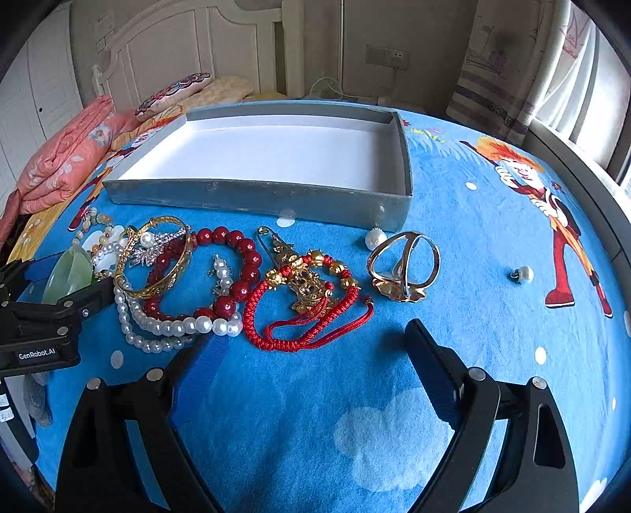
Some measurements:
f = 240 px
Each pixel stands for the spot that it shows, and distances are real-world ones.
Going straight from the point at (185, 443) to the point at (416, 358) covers 11.8cm.
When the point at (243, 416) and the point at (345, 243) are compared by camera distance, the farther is the point at (345, 243).
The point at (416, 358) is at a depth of 9.6cm.
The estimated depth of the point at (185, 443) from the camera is 8.0cm.
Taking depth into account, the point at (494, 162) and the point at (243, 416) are 36.9cm apart.
